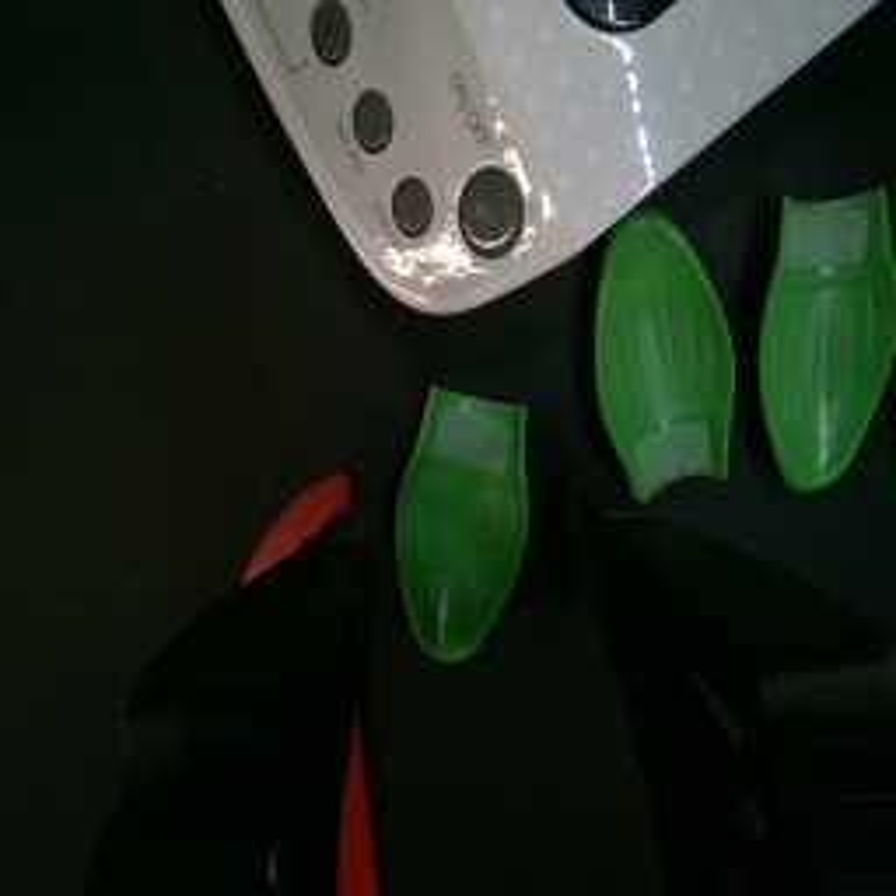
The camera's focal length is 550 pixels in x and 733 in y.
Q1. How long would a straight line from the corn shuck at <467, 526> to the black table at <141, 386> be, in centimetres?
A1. 8.7 cm

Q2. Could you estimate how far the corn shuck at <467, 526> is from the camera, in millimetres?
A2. 135 mm

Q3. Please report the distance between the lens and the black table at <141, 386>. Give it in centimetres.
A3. 14.0 cm

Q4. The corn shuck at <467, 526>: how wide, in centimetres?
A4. 3.2 cm

